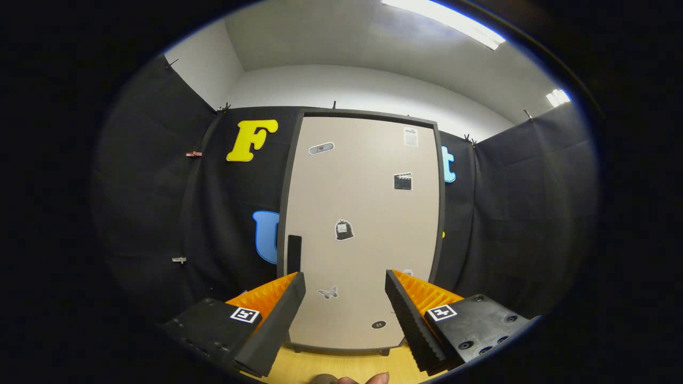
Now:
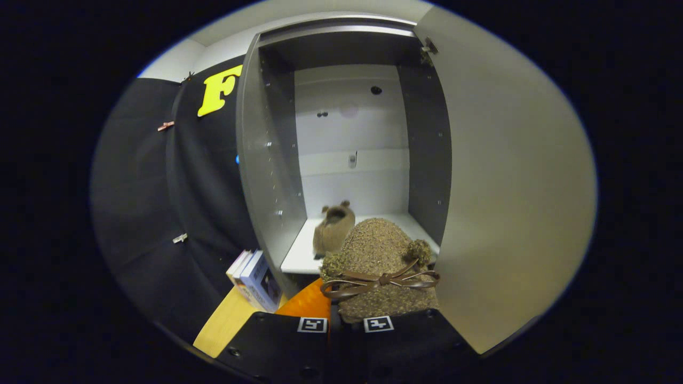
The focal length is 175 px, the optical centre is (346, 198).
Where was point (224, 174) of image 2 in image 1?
[238, 222]
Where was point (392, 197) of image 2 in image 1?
hidden
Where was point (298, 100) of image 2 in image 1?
hidden
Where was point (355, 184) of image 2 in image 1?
hidden
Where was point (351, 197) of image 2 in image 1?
hidden
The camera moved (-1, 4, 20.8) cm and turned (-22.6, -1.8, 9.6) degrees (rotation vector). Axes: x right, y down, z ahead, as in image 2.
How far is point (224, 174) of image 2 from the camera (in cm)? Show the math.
Match in image 1: (238, 222)
Lens distortion: too large to triangulate
Depth by eye ≈ 63.2 cm
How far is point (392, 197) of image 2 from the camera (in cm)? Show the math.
Match in image 1: hidden, so can't triangulate
Depth by eye ≈ 59.6 cm
